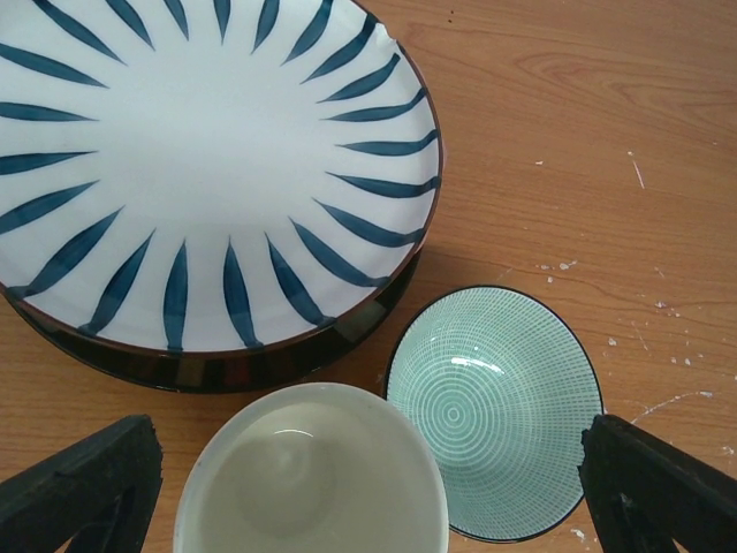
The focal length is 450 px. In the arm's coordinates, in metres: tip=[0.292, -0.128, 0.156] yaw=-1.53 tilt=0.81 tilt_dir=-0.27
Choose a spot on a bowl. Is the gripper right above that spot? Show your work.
Bowl: at (492, 377)
Going straight down, the gripper lands at: (284, 437)
Error right in the picture ≈ 0.113 m
Error up in the picture ≈ 0.032 m
Picture right, in the arm's axes = (cos(yaw), sin(yaw)) = (cos(-1.53), sin(-1.53)) = (0.041, -0.999)
Picture up, in the arm's axes = (-sin(yaw), cos(yaw)) = (0.999, 0.041)
Move = error right * picture right + error up * picture up = 0.113 * (0.041, -0.999) + 0.032 * (0.999, 0.041) = (0.037, -0.112) m
Goal = tip + move = (0.292, -0.128) + (0.037, -0.112) = (0.329, -0.240) m
Length of the move = sqrt(0.037^2 + (-0.112)^2) = 0.118 m
Lined up (within 0.02 m)? 0.118 >= 0.02, so no
